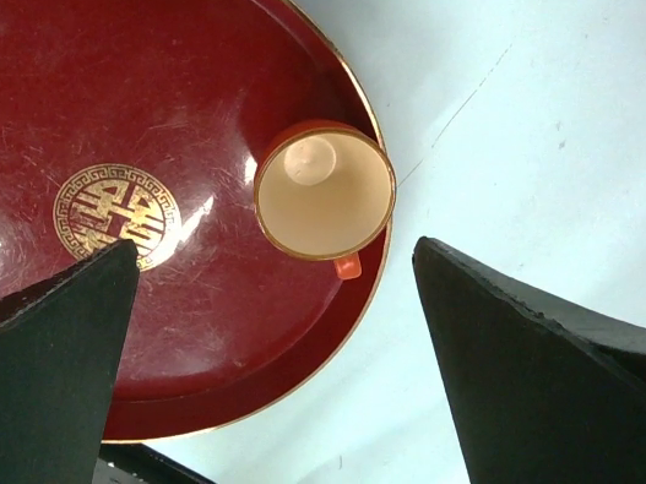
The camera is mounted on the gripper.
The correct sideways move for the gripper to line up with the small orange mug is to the right.
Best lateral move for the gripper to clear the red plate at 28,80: right.
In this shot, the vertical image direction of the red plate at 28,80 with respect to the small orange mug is up.
